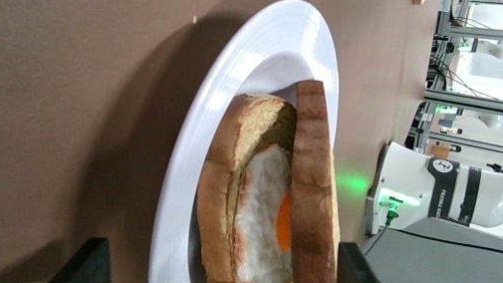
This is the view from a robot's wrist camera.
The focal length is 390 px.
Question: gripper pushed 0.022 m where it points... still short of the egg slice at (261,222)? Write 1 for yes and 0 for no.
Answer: 1

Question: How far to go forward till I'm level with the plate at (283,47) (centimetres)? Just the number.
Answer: 6.4

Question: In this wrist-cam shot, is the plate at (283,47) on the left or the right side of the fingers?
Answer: right

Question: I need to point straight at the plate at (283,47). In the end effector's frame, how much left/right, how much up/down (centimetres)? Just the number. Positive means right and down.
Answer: [3.0, -9.6]

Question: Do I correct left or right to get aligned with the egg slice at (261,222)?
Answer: right

